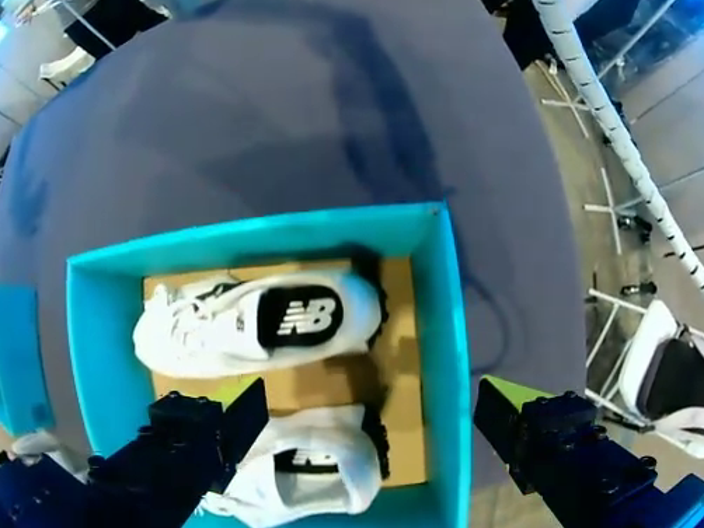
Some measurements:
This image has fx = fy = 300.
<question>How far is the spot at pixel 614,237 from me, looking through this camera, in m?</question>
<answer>1.059 metres</answer>
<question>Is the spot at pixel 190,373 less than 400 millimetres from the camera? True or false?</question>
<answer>true</answer>
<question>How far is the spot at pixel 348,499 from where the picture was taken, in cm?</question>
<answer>20.1 centimetres</answer>
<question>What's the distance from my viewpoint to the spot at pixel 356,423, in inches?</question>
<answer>10.6 inches</answer>
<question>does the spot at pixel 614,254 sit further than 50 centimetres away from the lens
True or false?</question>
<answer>true</answer>
